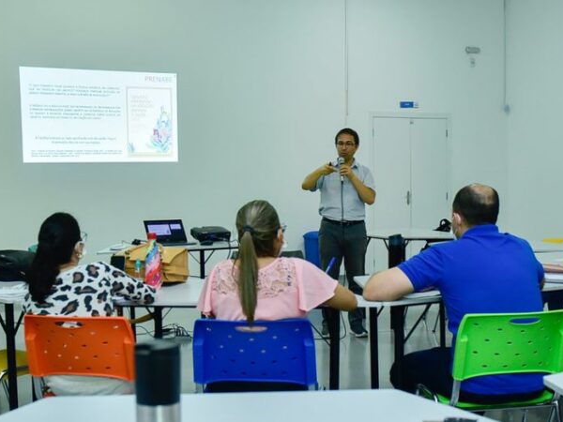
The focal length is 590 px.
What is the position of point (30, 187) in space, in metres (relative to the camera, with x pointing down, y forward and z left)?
(-0.24, 5.78, 2.50)

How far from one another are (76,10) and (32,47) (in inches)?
22.7

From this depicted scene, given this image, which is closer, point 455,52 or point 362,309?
point 362,309

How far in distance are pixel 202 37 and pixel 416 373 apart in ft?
16.0

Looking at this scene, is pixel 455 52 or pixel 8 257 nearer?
pixel 8 257

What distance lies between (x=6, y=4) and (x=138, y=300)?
447cm

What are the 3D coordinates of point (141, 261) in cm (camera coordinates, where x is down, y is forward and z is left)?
(25, 290, 69)

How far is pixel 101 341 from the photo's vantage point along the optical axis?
203 cm

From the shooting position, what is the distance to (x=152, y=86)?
239 inches

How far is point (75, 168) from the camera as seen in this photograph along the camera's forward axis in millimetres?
5906

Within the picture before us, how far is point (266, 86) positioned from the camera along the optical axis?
6596 mm

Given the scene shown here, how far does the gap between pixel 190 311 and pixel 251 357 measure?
364cm

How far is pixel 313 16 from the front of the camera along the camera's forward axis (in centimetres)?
677

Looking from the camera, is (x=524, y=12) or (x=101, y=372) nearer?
(x=101, y=372)

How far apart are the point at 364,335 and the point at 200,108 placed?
3157 millimetres

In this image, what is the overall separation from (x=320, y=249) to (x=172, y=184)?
227 cm

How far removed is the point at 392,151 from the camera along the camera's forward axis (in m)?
7.21

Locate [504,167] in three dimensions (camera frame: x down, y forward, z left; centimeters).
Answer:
(-56, 773, -287)

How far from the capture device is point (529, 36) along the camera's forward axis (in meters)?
7.23

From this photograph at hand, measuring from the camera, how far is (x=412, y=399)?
1245 mm

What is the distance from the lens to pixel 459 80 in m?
7.45

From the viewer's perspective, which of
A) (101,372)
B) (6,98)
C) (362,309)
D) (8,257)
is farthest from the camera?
(6,98)

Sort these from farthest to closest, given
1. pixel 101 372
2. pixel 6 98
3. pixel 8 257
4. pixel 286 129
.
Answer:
pixel 286 129
pixel 6 98
pixel 8 257
pixel 101 372
